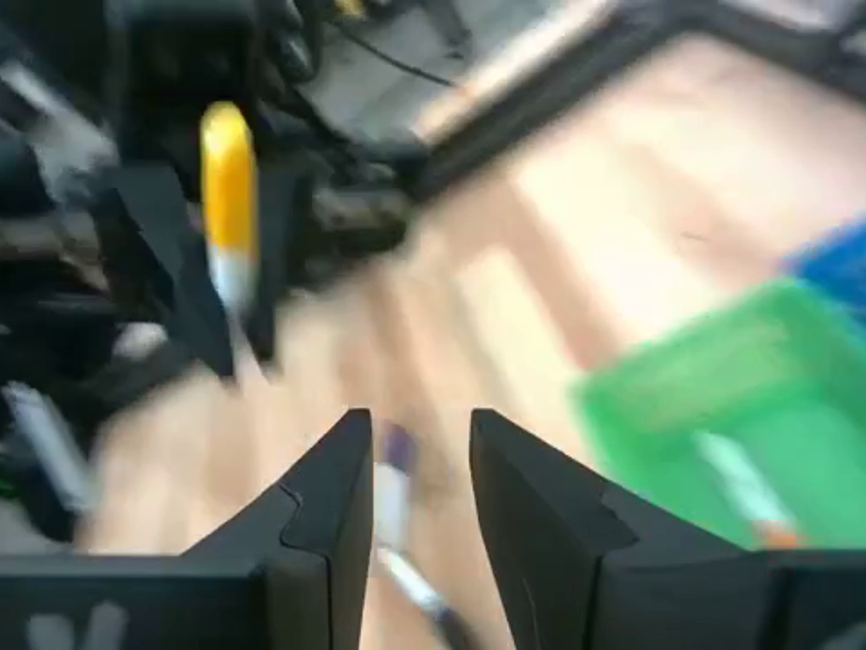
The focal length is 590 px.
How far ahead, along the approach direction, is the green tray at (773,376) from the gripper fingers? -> roughly 16.5cm
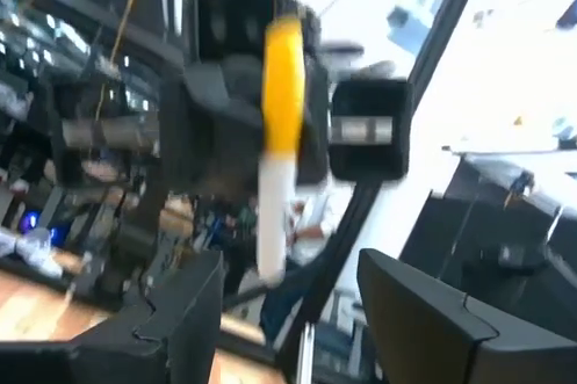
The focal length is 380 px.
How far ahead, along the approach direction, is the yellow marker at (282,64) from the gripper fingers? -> roughly 2.7cm
